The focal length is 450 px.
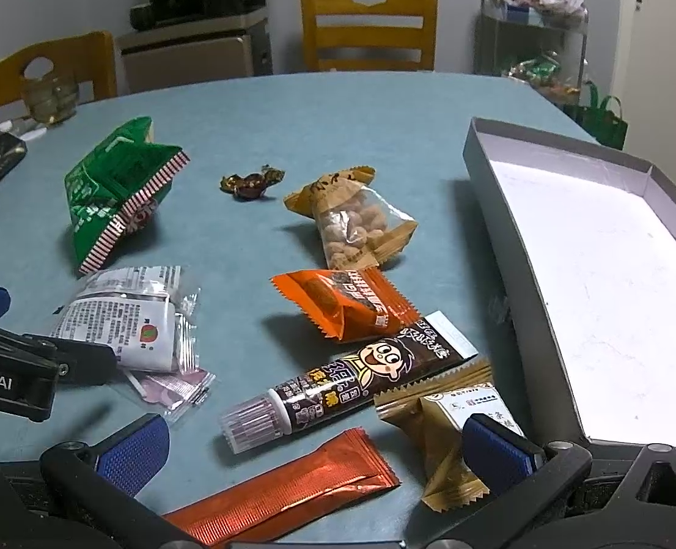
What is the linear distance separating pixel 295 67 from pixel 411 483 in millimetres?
1564

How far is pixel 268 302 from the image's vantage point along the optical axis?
10.61 inches

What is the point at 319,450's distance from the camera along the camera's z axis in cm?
18.1

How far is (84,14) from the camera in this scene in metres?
1.326

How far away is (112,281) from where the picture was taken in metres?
0.233

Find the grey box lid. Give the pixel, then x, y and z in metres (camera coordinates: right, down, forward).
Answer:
(613, 282), at (0.184, 0.002, 0.265)

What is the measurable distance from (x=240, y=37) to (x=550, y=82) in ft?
3.217

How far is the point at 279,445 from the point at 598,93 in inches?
73.50

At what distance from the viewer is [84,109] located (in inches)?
27.67

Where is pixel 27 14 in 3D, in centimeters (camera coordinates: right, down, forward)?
(-104.0, -92.2, 109.4)

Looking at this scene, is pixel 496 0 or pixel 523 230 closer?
pixel 523 230

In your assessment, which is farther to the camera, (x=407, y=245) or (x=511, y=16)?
(x=511, y=16)

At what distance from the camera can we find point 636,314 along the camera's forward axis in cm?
24.1

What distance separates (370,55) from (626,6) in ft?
3.475

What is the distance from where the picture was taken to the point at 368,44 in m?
1.302

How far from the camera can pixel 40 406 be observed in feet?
0.417

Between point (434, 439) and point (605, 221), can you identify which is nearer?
point (434, 439)

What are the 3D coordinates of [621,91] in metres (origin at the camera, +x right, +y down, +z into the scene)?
(1.163, -0.772, 1.497)
